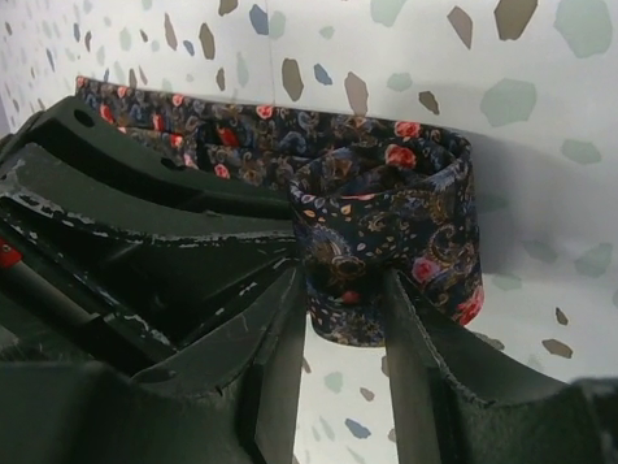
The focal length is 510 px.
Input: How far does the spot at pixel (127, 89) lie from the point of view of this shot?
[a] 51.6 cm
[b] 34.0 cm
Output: b
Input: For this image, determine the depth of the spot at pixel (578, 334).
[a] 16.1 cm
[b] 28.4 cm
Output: a
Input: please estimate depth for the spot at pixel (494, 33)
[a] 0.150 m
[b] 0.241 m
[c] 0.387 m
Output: a
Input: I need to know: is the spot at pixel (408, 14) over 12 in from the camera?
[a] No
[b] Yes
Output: a
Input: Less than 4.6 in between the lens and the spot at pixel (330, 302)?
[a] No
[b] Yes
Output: a
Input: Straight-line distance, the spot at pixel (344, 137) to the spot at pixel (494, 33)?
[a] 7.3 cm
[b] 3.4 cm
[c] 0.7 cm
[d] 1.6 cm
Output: a
